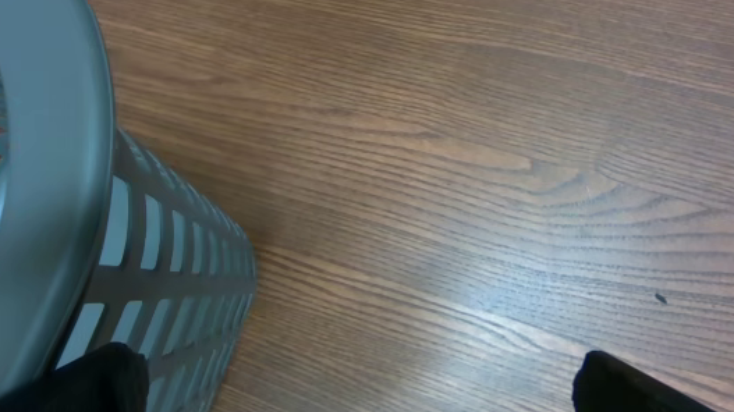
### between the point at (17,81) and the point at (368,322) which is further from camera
The point at (368,322)

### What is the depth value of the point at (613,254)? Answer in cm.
33.8 centimetres

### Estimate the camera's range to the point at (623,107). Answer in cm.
35.9 centimetres

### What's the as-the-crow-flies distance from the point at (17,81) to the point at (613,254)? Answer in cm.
36.2 centimetres

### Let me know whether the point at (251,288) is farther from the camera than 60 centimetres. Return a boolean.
False

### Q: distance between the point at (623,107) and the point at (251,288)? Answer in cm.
31.8 centimetres

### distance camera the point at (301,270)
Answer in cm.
35.2 centimetres

